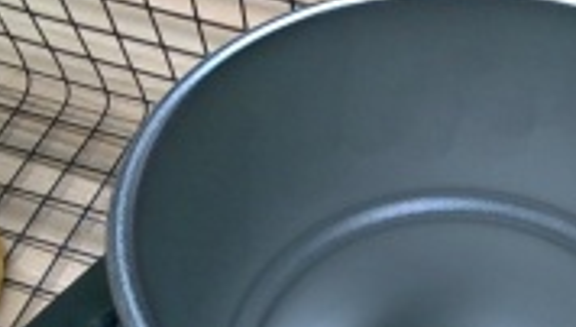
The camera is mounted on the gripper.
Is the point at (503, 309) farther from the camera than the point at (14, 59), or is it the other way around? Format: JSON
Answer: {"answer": "point at (14, 59)"}
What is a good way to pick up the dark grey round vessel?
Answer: Grip it firmly by the rim
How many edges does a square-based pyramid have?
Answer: Eight edges
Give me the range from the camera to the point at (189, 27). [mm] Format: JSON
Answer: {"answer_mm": 248}
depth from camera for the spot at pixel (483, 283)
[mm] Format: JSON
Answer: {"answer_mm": 117}
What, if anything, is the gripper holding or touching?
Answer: It's unclear, because the dark piece beside the round vessel at the lower left could be a gripper part or a handle.
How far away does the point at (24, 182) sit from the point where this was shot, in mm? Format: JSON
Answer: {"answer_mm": 215}
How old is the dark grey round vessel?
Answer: The photo can't tell us how old it is.
